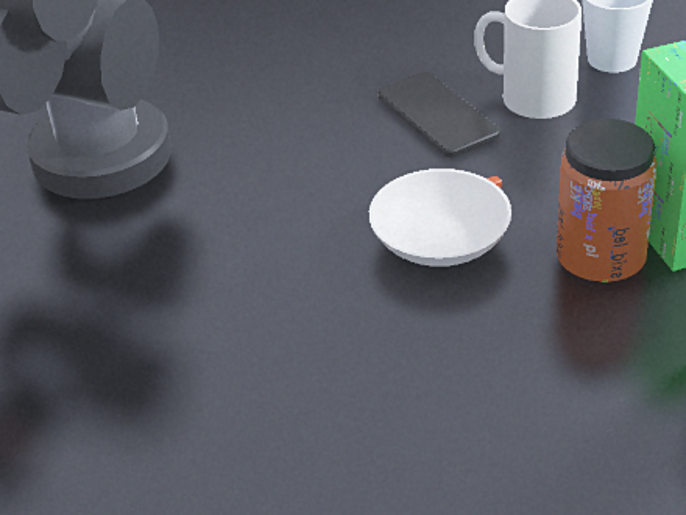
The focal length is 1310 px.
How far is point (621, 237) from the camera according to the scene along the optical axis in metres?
1.133

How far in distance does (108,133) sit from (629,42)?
1.847 feet

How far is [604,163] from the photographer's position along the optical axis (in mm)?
1094

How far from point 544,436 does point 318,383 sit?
0.195m

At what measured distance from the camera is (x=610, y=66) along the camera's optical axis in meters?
1.426

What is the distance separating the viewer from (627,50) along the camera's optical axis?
1.410 metres

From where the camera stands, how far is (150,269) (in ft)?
4.023

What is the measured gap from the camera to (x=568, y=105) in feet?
4.510

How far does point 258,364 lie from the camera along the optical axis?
112.2 cm

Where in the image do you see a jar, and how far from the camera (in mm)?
[605,200], 1106 mm

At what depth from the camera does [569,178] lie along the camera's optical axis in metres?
1.117

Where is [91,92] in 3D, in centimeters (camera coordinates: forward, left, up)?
(123.6, 23.7, 15.5)

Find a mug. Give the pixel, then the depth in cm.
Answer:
[537,52], 132.1 cm

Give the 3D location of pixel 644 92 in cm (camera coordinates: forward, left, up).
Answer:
(114.1, -26.6, 14.5)
